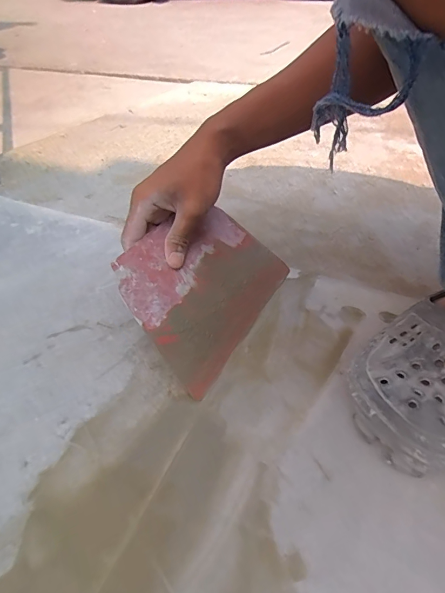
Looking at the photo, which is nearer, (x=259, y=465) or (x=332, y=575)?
(x=332, y=575)

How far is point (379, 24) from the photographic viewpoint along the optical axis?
14.5 centimetres

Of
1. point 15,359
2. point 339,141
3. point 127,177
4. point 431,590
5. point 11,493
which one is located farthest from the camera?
point 127,177

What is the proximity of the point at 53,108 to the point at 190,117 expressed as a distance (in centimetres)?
53.9

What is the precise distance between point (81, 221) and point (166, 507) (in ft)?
1.480

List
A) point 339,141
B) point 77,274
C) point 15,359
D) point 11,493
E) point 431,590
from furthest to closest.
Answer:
point 77,274 → point 15,359 → point 11,493 → point 431,590 → point 339,141

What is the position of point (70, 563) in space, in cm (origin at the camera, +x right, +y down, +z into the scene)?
(-10.4, 18.3, 25.9)

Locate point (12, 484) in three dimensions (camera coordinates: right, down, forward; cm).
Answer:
(-16.7, 15.0, 30.0)

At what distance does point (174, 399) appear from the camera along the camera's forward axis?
35.1 cm

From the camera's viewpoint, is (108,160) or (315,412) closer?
(315,412)

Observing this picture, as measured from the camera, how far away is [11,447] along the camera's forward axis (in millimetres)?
323

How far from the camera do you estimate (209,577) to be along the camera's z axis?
25.0 centimetres

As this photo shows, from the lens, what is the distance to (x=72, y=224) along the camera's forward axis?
0.582 m

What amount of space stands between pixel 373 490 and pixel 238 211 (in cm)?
43.7

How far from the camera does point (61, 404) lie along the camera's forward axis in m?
0.351

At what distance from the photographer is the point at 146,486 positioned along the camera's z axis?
29.5 cm

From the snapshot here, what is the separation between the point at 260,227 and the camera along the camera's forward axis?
0.567 meters

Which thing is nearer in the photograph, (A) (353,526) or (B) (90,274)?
(A) (353,526)

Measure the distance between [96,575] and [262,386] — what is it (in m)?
0.190

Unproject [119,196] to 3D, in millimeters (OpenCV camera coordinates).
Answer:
(-178, -172, 654)

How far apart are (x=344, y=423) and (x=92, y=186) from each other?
59.3 cm

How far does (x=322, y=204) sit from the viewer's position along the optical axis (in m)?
0.626

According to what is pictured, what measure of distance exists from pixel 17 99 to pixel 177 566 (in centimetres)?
154.9
